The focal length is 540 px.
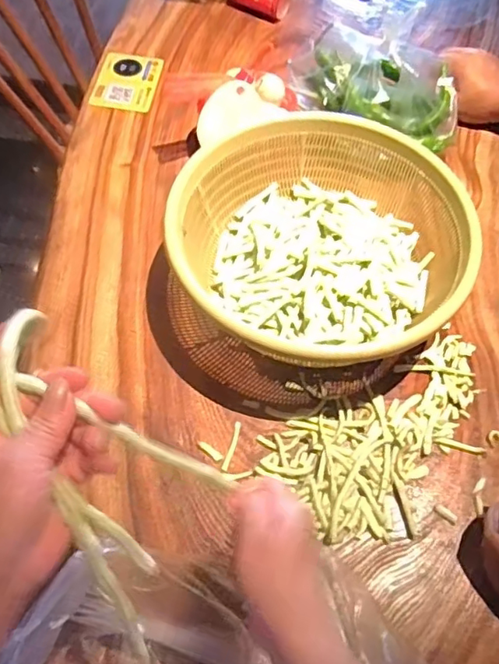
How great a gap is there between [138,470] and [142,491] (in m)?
0.022

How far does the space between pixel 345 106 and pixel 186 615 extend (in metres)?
0.635

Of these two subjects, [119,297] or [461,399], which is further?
[119,297]

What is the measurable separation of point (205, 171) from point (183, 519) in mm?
370

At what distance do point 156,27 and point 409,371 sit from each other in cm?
72.4

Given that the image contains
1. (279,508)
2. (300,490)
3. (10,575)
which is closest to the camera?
(10,575)

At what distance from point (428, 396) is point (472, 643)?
0.237 metres

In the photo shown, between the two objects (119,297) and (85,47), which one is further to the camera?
(85,47)

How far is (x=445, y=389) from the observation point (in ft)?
1.921

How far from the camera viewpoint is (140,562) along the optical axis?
325 millimetres

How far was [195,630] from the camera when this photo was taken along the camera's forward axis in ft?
1.434

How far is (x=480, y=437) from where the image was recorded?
1.846 feet

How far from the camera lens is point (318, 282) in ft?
1.932

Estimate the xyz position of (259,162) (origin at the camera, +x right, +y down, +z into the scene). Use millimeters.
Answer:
(13, -204, 660)

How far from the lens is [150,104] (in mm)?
831

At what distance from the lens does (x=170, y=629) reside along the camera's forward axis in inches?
17.05

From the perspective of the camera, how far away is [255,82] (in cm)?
72.1

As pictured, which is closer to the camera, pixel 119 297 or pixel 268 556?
pixel 268 556

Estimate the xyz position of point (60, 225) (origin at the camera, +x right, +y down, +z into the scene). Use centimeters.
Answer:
(-23.5, -13.3, 69.5)

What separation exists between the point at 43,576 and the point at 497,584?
407 millimetres

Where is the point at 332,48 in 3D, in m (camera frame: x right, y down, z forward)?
(0.113, -0.381, 0.739)

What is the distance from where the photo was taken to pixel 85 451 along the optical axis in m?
0.301

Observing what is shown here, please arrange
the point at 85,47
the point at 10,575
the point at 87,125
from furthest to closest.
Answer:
the point at 85,47, the point at 87,125, the point at 10,575
